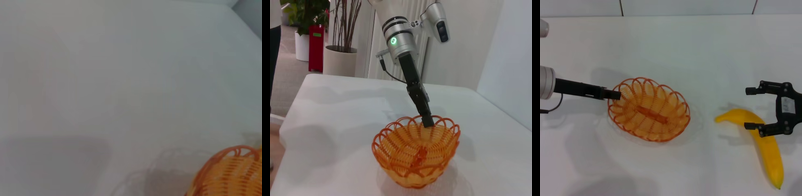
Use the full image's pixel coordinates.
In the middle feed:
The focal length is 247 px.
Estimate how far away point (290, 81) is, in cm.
286.3
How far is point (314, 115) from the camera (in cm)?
55.9
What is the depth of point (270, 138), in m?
1.752
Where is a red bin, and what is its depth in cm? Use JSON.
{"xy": [316, 45], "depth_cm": 330.4}
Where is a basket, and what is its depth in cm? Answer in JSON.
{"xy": [413, 156], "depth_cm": 41.3}
